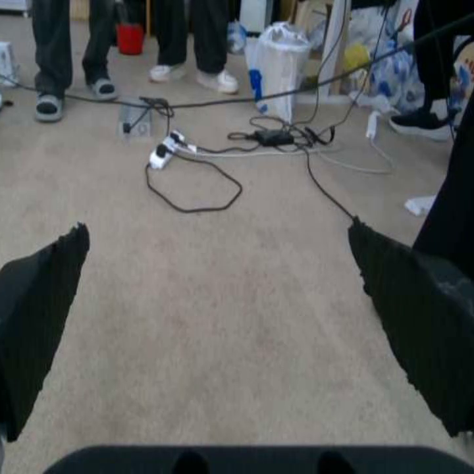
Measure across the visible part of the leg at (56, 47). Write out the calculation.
Actual span: about 14.3 cm
Edges: (36, 49), (70, 47)
Apparent span = sqrt((70 - 36)^2 + (49 - 47)^2) = 34 px
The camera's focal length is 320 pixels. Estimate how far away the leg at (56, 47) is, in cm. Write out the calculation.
Distance from the camera = focal length * actual span / apparent span = 320 * 14.3 / 34 = 134.6 cm
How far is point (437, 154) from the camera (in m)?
1.43
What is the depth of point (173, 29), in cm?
184.0
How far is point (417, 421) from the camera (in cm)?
56.4
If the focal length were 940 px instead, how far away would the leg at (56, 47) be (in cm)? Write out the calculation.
Distance from the camera = focal length * actual span / apparent span = 940 * 14.3 / 34 = 395.4 cm
